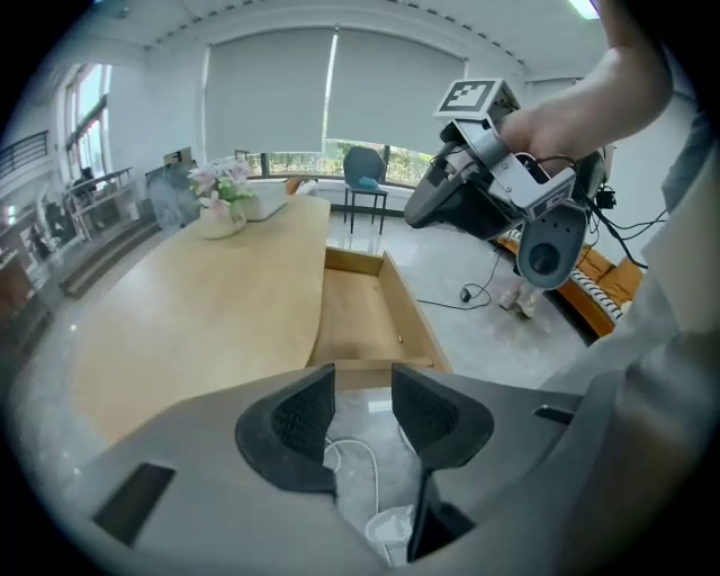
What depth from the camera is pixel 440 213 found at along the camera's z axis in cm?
19.8

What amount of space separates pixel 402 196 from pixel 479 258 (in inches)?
51.81

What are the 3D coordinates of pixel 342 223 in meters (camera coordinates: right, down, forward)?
(-0.207, -0.707, 1.891)

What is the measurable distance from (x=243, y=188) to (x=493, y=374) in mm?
1138

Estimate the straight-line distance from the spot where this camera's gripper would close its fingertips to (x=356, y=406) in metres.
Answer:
0.535

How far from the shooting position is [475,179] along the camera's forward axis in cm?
14.7

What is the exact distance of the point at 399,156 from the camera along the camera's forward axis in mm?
2063

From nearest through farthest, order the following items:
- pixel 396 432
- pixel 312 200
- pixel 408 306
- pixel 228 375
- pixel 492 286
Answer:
pixel 228 375
pixel 408 306
pixel 396 432
pixel 312 200
pixel 492 286

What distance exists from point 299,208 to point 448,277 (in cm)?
112.1

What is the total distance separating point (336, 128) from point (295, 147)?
1.965ft

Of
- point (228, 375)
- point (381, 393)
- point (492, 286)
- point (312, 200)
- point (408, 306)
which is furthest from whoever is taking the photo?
point (492, 286)

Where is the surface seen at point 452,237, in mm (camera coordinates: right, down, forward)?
(1186, -600, 1992)

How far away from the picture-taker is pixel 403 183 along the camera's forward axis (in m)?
2.315

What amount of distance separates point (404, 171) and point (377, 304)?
2530 mm

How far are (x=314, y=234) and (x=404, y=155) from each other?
8.129ft

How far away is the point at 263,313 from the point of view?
8.23 inches

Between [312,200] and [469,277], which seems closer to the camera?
[312,200]

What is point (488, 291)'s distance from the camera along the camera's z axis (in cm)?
112.8

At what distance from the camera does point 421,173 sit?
2.219 m

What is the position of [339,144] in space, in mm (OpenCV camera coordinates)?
(-288, -1893, 1906)

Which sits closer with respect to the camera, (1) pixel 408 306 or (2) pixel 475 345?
(1) pixel 408 306

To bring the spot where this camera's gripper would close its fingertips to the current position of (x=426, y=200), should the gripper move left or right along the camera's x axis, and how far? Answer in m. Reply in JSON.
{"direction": "right", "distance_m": 0.067}

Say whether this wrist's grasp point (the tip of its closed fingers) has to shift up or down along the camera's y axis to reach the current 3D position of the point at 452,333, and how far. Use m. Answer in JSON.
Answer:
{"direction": "down", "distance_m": 0.201}

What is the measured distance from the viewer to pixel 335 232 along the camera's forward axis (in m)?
1.657

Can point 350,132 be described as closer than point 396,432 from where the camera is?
No

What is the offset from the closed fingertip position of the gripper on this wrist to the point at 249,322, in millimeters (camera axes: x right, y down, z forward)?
(-151, -4, 84)

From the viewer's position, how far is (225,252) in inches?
12.33
